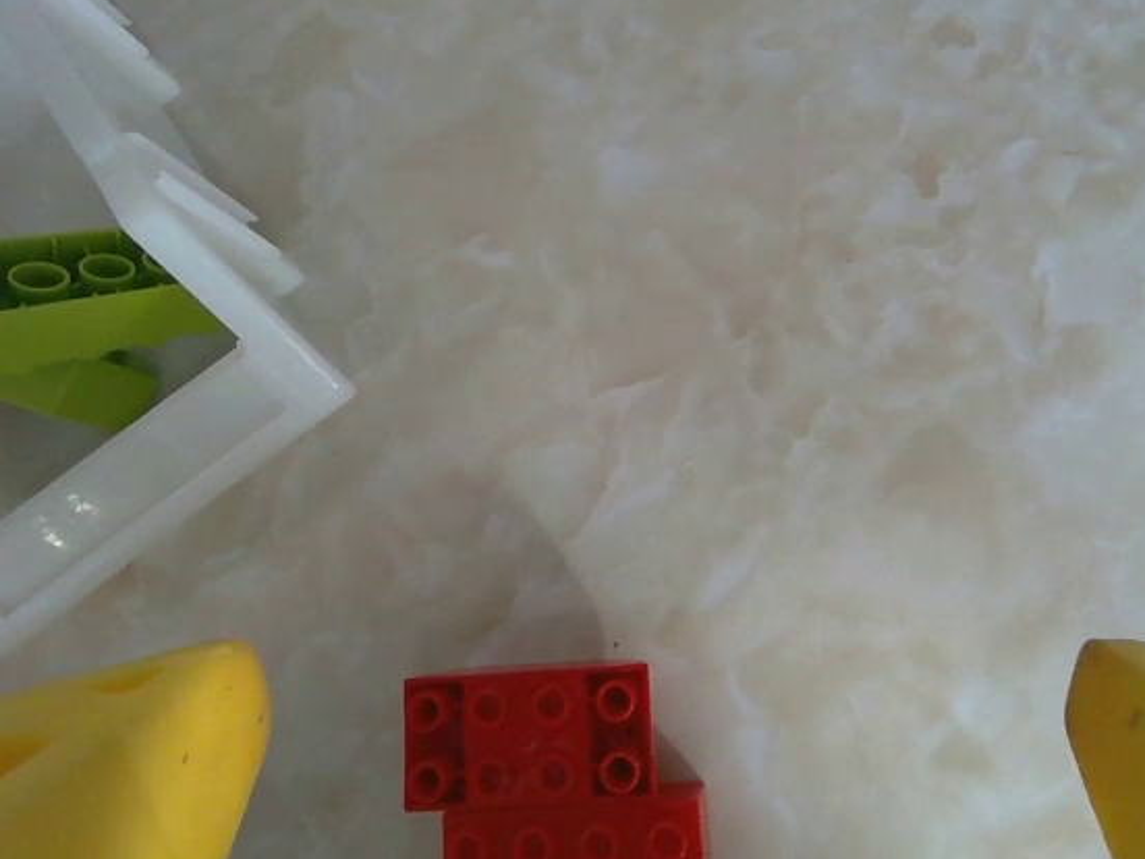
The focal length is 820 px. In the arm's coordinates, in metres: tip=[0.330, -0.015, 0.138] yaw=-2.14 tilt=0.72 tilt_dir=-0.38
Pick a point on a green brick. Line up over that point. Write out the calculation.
Green brick: pixel (84, 293)
Going straight down, the gripper lands at: (745, 628)
Offset right in the picture ≈ -0.177 m
Offset up in the picture ≈ 0.089 m
Picture right, in the arm's axes = (cos(yaw), sin(yaw)) = (cos(-2.14), sin(-2.14)) = (-0.539, -0.842)
Picture up, in the arm's axes = (-sin(yaw), cos(yaw)) = (0.842, -0.539)
Move = offset right × picture right + offset up × picture up = -0.177 × (-0.539, -0.842) + 0.089 × (0.842, -0.539) = (0.170, 0.101) m
Target = tip + move = (0.330, -0.015) + (0.170, 0.101) = (0.500, 0.086) m
Length of the move = √(0.170² + 0.101²) = 0.198 m
Lined up before moving (within 0.02 m)? 0.198 ≥ 0.02, so no
